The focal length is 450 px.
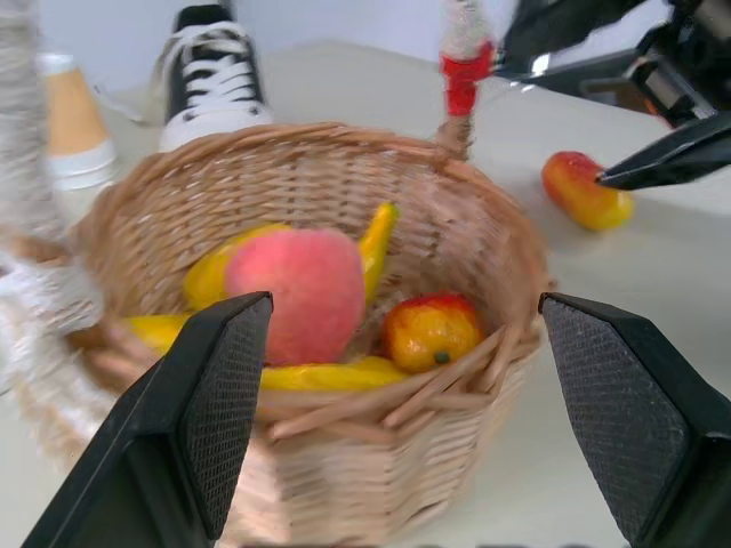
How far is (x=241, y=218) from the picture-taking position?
26.6cm

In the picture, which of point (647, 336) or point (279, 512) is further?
point (279, 512)

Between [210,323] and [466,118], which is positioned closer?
[210,323]

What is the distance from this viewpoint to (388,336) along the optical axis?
21.8cm

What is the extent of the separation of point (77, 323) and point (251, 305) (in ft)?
0.221

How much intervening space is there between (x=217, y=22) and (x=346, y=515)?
0.461 meters

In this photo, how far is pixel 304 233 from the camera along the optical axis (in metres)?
0.212

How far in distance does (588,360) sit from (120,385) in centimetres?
12.1

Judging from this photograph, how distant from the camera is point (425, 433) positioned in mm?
133

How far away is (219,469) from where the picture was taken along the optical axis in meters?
0.071

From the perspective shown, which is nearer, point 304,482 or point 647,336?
point 647,336

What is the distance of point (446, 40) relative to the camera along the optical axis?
0.194m

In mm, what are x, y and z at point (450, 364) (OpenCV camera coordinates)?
(25, 26, 134)

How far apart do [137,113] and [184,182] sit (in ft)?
1.107

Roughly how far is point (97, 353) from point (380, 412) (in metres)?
0.084

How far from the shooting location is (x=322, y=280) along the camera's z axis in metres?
0.201

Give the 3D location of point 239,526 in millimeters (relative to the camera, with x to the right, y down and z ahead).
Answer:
(-45, 90, 159)

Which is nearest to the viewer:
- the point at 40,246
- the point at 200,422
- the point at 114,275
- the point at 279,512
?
the point at 200,422

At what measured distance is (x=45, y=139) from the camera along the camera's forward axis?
0.099m

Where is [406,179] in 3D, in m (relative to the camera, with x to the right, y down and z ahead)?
(0.023, -0.055, 0.257)

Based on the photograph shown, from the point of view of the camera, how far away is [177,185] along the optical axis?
0.227 metres

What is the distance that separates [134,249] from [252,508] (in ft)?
0.430

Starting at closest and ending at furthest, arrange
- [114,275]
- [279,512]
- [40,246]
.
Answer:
[40,246], [279,512], [114,275]
